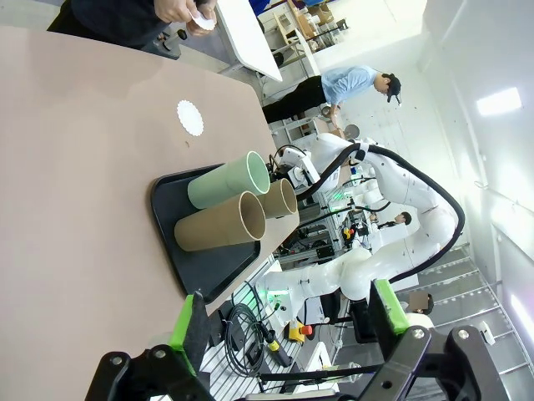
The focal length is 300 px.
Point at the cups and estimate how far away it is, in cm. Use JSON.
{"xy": [229, 183], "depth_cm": 57.5}
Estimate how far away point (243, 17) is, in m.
1.382
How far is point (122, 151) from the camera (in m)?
0.489
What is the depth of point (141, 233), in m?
0.487
